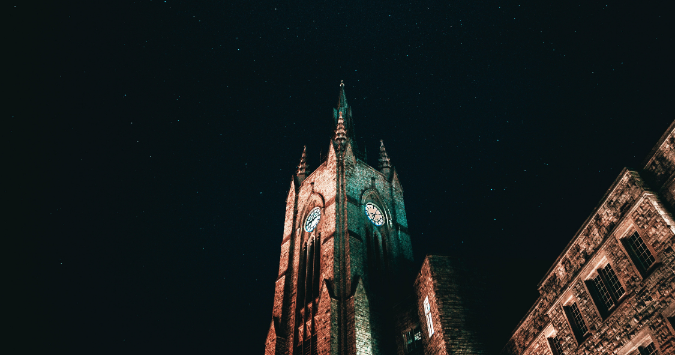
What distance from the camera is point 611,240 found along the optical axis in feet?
50.6

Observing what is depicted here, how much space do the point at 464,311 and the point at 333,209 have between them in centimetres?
1690

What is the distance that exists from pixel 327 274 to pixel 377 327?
18.1ft

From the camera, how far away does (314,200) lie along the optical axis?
43.9m

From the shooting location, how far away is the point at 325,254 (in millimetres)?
36684

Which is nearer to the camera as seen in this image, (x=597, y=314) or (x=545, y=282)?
(x=597, y=314)

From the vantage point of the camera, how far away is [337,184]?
41623 mm

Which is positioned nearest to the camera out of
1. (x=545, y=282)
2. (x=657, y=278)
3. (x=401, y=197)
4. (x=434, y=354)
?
(x=657, y=278)

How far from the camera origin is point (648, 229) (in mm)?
14009

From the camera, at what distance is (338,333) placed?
3106 cm

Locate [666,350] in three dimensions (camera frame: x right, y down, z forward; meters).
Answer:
(9.39, 4.93, 12.77)

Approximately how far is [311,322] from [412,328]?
7.95 meters

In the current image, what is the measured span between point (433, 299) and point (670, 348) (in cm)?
1400

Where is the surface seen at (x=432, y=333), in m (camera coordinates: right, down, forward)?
(5.61, 9.24, 26.63)

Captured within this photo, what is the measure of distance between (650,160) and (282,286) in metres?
30.1

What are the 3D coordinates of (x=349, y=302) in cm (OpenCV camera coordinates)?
(86, 896, 3233)

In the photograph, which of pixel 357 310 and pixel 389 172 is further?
pixel 389 172

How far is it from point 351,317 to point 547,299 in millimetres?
15701

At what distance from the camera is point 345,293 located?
33307mm

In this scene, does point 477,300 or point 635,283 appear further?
point 477,300

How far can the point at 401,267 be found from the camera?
39855 millimetres

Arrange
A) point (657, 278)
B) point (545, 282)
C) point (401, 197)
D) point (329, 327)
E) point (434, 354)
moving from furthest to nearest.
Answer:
point (401, 197) → point (329, 327) → point (434, 354) → point (545, 282) → point (657, 278)

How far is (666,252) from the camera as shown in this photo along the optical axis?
1317 cm
